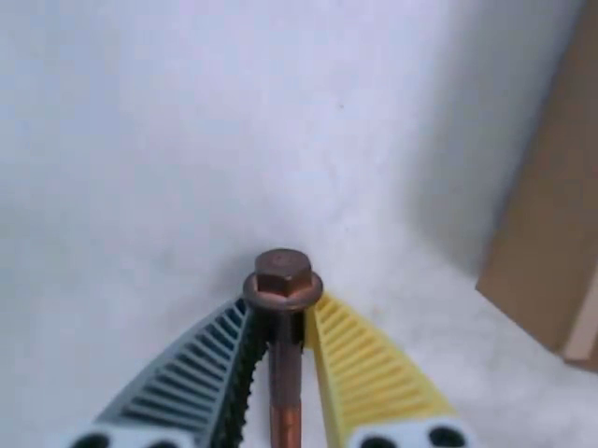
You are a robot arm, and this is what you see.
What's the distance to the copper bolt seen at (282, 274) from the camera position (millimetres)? Depth: 107 millimetres.
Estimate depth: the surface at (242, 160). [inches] I'd say 4.9 inches.
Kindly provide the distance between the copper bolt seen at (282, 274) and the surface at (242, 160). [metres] Close to 0.039 metres.
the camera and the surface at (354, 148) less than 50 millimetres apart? no
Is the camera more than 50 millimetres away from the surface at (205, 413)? yes
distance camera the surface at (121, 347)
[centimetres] The depth is 13.4 centimetres.
